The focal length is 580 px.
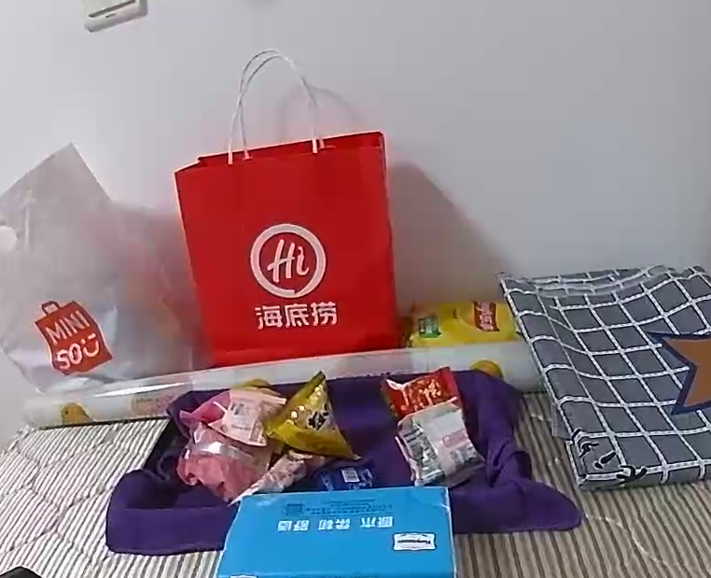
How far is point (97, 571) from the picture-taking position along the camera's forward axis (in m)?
0.411

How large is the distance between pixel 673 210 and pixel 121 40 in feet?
2.498

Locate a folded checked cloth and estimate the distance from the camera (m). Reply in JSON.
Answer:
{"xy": [651, 373], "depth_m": 0.527}

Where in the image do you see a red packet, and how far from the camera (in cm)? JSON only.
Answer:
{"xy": [421, 391], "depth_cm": 50.9}

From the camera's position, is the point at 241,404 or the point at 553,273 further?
the point at 553,273

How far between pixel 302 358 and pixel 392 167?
256 mm

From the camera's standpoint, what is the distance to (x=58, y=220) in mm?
577

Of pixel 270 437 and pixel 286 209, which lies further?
pixel 286 209

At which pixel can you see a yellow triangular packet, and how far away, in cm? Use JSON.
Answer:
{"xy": [310, 414], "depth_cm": 49.1}

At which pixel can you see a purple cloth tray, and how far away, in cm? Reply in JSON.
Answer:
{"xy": [156, 517], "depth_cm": 41.8}

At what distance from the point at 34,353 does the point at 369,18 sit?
1.875 ft

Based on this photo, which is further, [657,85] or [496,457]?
[657,85]

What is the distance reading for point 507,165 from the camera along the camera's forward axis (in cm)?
69.3

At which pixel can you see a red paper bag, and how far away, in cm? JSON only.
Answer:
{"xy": [287, 252], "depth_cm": 62.7}

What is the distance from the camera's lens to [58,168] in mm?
578

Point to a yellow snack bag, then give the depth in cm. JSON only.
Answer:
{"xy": [459, 320], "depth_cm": 69.2}

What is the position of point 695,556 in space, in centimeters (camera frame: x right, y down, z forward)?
(25.2, 19.2, 33.7)

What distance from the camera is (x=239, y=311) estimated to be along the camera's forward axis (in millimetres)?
660

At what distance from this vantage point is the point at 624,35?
62.1 cm

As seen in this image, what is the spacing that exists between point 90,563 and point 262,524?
0.197 meters

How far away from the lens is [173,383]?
626 millimetres

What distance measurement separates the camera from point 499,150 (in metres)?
0.687

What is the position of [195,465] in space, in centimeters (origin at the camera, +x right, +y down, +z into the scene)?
(-14.3, 14.5, 47.1)
